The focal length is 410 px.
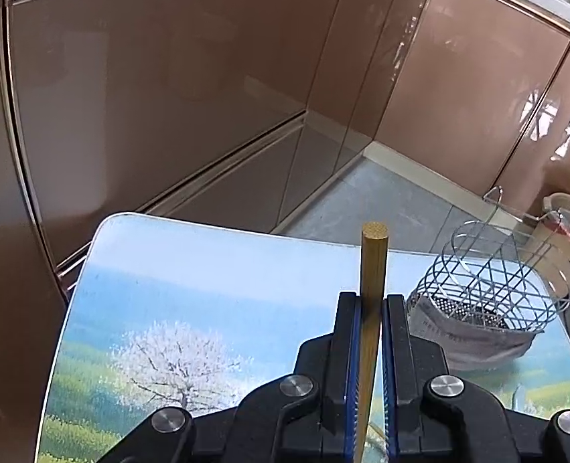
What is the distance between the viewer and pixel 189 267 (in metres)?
0.427

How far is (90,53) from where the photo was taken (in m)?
0.313

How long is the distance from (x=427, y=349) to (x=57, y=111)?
0.356 meters

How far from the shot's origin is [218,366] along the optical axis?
356 millimetres

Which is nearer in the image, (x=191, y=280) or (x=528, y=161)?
(x=191, y=280)

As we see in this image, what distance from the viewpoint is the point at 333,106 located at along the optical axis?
0.894 m

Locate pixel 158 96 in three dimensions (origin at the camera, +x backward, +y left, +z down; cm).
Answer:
(-42.5, 14.5, -14.3)

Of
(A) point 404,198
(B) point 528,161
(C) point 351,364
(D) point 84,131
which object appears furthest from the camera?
(A) point 404,198

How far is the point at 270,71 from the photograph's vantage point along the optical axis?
0.589 m

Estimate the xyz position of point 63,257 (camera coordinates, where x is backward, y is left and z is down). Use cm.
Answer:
(-42.3, 25.4, 3.4)

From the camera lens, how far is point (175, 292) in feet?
1.316

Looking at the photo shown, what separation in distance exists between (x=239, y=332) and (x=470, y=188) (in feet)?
3.730

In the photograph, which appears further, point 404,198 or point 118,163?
point 404,198

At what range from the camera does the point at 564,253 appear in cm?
94.0

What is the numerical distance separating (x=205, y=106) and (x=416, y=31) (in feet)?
2.915

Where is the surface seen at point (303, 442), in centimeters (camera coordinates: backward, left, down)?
(-7.0, -0.2, 3.9)

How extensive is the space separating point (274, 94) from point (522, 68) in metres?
0.802

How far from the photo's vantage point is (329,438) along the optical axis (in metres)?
0.070

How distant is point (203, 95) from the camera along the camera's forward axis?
1.609 feet

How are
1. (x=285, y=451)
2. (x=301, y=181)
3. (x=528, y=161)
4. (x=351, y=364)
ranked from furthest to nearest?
(x=528, y=161), (x=301, y=181), (x=351, y=364), (x=285, y=451)

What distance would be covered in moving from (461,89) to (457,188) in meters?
0.349

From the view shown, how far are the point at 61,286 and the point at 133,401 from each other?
0.197 metres

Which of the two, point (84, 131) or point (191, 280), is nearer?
point (84, 131)
